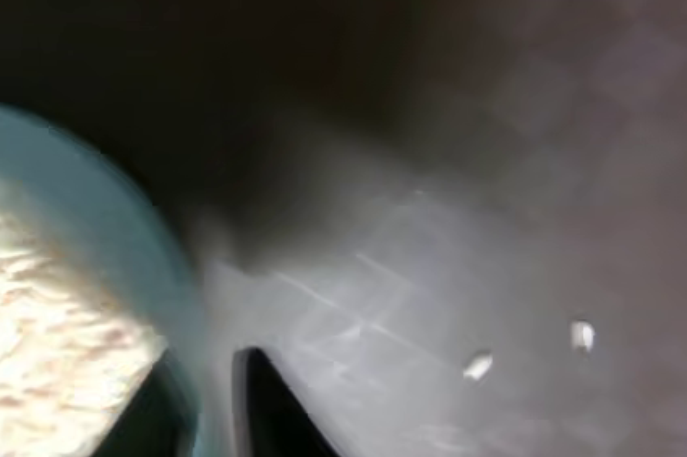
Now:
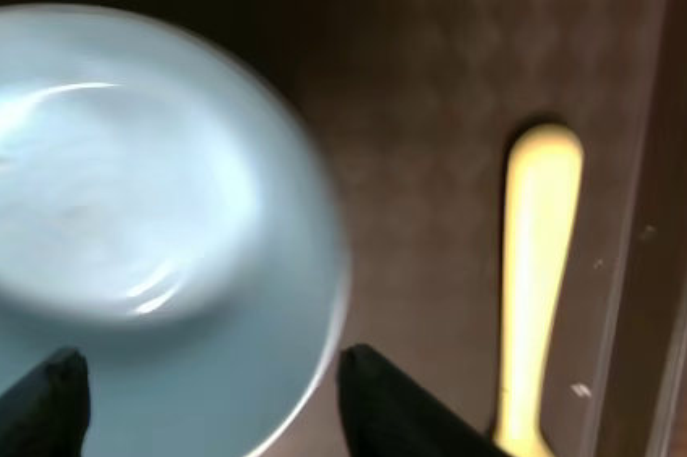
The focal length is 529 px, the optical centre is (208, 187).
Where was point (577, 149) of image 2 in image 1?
out of view
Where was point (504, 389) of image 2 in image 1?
out of view
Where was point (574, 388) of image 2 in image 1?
out of view
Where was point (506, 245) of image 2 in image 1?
out of view
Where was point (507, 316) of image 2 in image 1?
out of view
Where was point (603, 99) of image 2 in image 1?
out of view
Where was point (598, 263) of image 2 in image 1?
out of view
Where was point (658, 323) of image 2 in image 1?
out of view
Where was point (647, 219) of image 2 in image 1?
out of view
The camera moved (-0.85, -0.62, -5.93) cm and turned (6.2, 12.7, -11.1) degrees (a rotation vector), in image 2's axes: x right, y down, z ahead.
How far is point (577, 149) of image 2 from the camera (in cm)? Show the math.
In image 1: out of view, so can't triangulate
Depth ≈ 15.9 cm
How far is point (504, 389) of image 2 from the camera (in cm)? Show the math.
In image 1: out of view, so can't triangulate
Depth ≈ 18.0 cm
